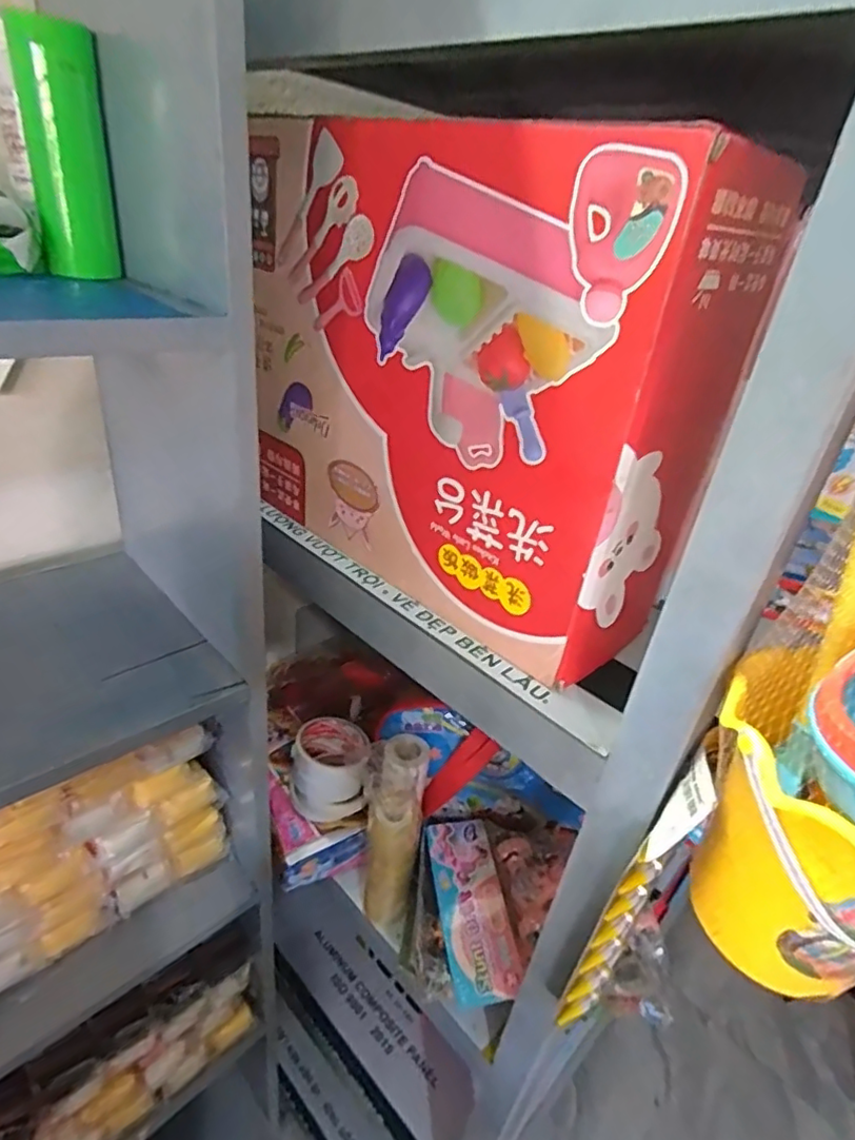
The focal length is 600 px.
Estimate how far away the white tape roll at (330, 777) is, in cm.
73.5
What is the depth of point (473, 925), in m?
0.632
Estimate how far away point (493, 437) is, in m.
0.422
